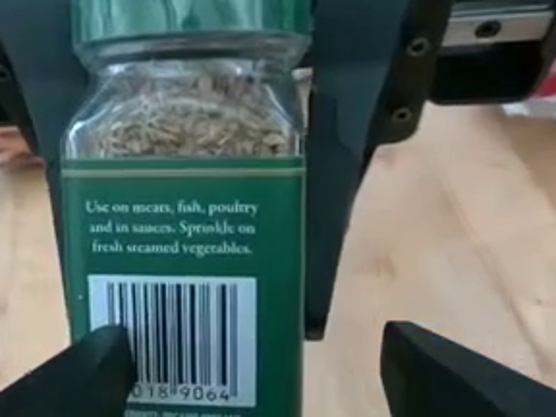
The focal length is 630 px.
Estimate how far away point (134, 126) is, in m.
0.107
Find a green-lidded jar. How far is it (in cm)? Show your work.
Position in the image: (182, 161)
Edge pixels: (66, 252), (301, 258)
Size in pixels = sqrt((301 - 66)^2 + (258 - 252)^2) = 235 px
True size ≈ 4.1 cm
Distance from the camera = focal length * true size / size in pixels = 630 * 4.1 / 235 = 11.0 cm
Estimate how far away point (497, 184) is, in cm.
36.4
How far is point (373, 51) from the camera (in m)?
0.127
